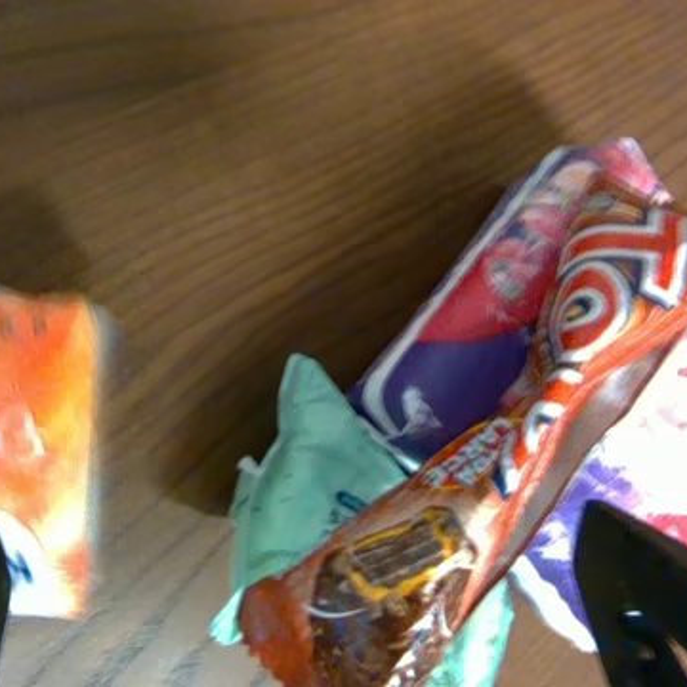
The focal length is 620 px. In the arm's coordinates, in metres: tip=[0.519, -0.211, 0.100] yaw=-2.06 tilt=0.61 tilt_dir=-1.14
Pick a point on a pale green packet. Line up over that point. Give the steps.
Pale green packet: at (329, 468)
Where the gripper would land: (145, 465)
Offset right in the image ≈ 0.046 m
Offset up in the image ≈ 0.002 m
Image right, in the arm's axes = (cos(yaw), sin(yaw)) = (cos(-2.06), sin(-2.06)) = (-0.470, -0.883)
Image up, in the arm's axes = (-sin(yaw), cos(yaw)) = (0.883, -0.470)
Move = offset right × image right + offset up × image up = 0.046 × (-0.470, -0.883) + 0.002 × (0.883, -0.470) = (-0.020, -0.042) m
New position = tip + move = (0.519, -0.211) + (-0.020, -0.042) = (0.499, -0.253) m
Length of the move = √((-0.020)² + (-0.042)²) = 0.047 m
Lined up before moving (within 0.02 m)? 0.047 ≥ 0.02, so no
